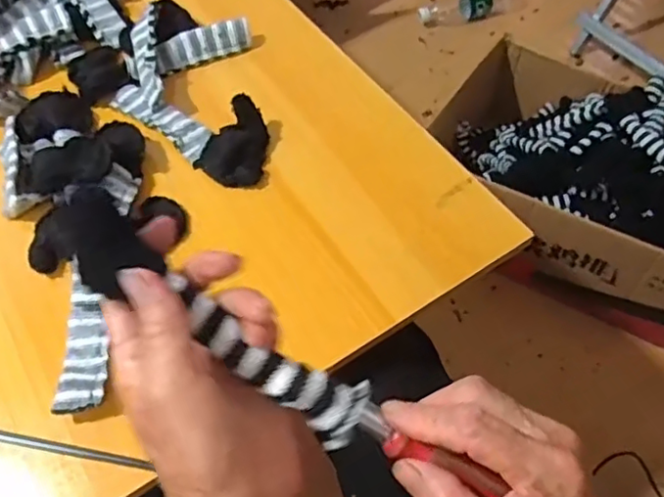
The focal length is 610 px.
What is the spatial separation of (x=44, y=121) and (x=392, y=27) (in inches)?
40.56

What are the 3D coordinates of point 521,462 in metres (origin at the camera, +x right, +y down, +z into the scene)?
(0.082, 0.092, 0.261)

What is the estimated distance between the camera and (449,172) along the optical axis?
0.527 m

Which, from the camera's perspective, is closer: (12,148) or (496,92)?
(12,148)

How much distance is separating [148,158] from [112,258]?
30.7 centimetres

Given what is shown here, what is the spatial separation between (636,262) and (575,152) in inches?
7.50

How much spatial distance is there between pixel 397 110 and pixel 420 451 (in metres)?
0.353

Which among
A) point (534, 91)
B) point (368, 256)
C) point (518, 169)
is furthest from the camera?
point (534, 91)

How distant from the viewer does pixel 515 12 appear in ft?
4.524

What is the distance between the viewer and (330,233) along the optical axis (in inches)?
19.57

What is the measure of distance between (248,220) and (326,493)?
22.9 centimetres

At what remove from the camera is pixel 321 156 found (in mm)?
540

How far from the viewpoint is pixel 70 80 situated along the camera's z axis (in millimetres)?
602

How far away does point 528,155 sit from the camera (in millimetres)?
950

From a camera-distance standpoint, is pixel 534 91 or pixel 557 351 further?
pixel 534 91

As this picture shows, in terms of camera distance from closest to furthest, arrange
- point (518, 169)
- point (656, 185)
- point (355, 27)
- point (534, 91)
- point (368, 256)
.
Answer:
point (368, 256)
point (656, 185)
point (518, 169)
point (534, 91)
point (355, 27)

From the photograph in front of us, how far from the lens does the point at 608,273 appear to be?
883 millimetres

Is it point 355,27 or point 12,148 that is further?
point 355,27

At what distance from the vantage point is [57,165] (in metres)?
0.514

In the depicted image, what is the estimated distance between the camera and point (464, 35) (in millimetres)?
1378

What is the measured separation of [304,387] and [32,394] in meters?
0.250

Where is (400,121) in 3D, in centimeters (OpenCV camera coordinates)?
(6.3, -11.7, 55.8)

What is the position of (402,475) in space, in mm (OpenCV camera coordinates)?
(34, 110, 292)
